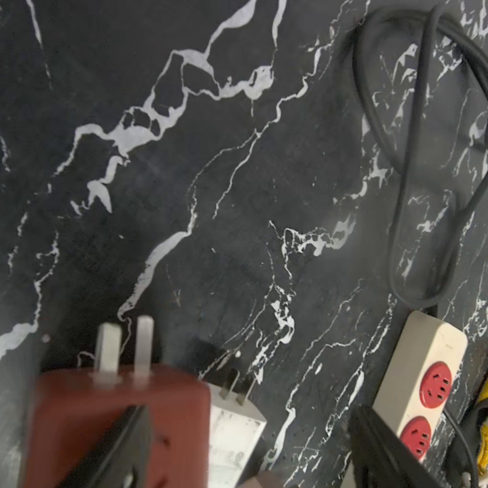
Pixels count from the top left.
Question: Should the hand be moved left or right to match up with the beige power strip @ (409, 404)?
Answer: Right.

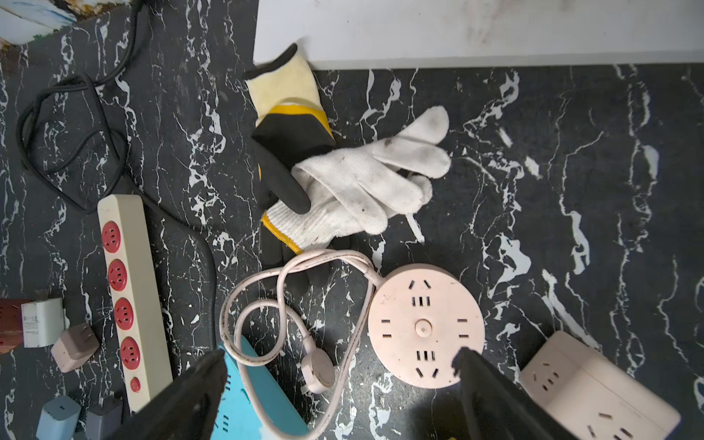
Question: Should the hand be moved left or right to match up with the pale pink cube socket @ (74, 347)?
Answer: Left.

